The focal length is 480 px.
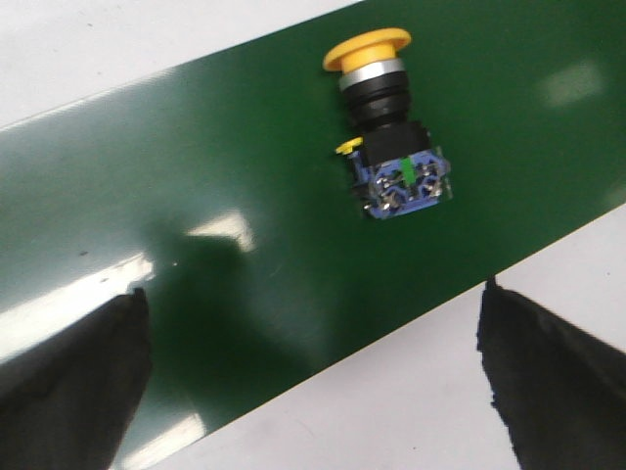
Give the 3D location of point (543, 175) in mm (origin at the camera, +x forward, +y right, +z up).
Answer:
(255, 121, 20)

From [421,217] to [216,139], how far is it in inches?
4.11

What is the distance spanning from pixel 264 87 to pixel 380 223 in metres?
0.084

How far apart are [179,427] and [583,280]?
0.253 metres

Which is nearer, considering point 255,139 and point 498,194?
point 255,139

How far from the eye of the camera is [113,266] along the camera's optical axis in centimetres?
19.9

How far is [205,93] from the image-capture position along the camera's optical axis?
214 millimetres

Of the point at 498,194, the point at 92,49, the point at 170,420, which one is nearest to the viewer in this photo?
the point at 170,420

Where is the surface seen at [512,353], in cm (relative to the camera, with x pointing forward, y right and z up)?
(9.0, 3.7, -2.6)

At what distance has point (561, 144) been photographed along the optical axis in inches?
10.16

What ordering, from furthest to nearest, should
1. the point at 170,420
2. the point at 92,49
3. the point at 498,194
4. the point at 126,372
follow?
the point at 498,194, the point at 92,49, the point at 170,420, the point at 126,372

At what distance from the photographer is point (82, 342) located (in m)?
0.076

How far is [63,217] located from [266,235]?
0.272 feet

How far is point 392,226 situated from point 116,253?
0.124 meters

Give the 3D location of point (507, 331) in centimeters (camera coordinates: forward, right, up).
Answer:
(9.2, 3.7, -2.3)

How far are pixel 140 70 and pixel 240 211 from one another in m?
0.082

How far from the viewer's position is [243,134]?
215 millimetres

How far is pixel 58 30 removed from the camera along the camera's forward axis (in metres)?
0.220

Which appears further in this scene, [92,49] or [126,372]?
[92,49]

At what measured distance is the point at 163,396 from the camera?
200 millimetres

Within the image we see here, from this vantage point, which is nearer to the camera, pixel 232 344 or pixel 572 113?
pixel 232 344

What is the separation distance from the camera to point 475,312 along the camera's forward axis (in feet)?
0.859

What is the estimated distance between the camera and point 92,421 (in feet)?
0.258
